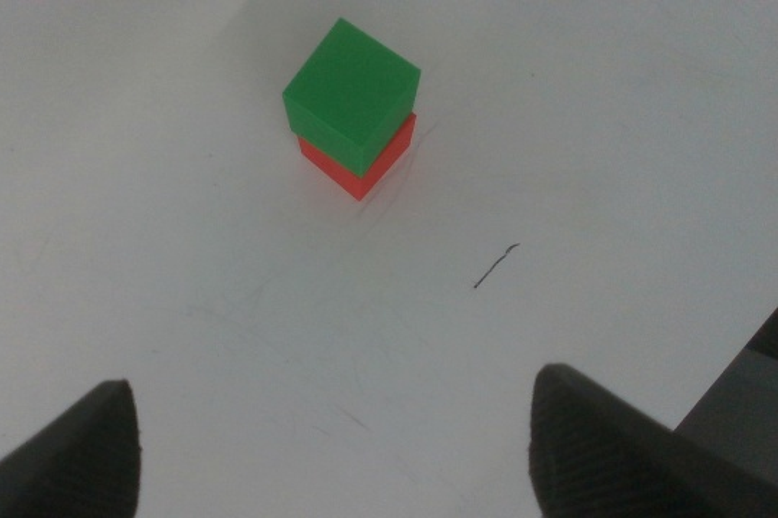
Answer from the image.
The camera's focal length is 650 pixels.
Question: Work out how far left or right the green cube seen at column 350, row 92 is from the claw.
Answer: Right: 1.2 cm.

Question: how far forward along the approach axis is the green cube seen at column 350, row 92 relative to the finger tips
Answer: About 21.9 cm.

